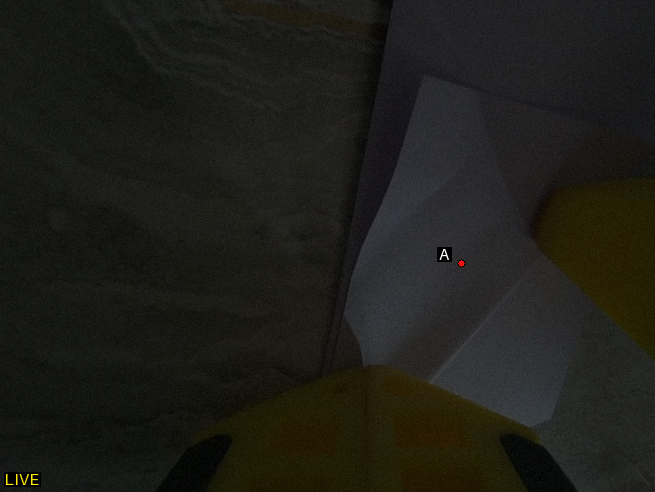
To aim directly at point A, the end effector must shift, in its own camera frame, up.
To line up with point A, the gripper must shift right.
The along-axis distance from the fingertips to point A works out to 1.4 centimeters.
